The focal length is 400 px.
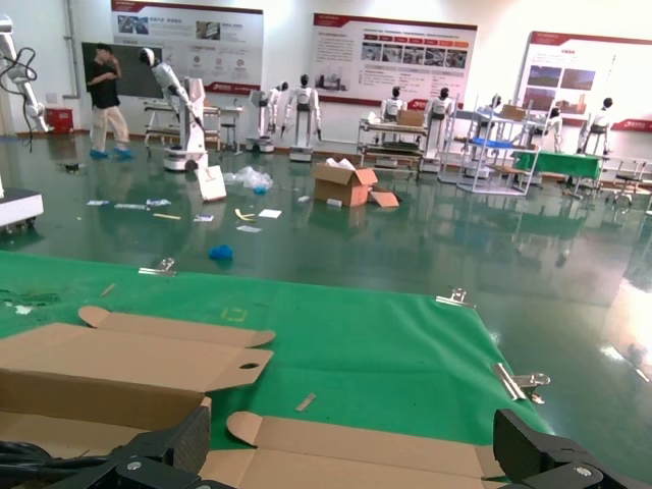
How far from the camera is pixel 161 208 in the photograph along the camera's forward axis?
3729 mm

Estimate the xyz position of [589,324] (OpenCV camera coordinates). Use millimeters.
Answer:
(1498, 444, 2267)

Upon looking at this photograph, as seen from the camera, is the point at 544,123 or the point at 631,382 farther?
the point at 544,123

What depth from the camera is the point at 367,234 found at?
11.759 feet

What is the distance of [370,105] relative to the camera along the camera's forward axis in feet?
20.493

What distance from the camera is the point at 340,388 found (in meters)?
0.517

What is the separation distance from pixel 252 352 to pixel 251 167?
517.4cm

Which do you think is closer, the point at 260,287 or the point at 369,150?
the point at 260,287

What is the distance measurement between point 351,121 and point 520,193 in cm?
274.4

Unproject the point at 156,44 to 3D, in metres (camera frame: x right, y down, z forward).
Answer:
(-2.656, -3.138, 6.112)

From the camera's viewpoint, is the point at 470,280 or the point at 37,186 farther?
the point at 37,186

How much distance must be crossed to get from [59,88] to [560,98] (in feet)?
25.106

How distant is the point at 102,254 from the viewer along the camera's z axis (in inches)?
107.46

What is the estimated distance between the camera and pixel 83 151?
5788 millimetres

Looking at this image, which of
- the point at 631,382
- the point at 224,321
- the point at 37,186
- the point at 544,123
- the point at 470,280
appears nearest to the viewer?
the point at 224,321

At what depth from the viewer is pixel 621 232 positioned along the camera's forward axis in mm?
4236

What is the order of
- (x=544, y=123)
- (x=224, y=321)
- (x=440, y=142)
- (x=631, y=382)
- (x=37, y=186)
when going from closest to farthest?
(x=224, y=321), (x=631, y=382), (x=37, y=186), (x=544, y=123), (x=440, y=142)

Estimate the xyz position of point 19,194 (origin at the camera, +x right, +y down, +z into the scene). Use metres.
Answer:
(-2.212, -0.381, 2.830)

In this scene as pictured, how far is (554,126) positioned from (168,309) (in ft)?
20.552

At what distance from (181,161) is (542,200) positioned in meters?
4.718

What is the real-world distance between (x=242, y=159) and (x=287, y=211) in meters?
2.492

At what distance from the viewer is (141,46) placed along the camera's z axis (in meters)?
6.128

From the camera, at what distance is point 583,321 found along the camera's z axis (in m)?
2.287
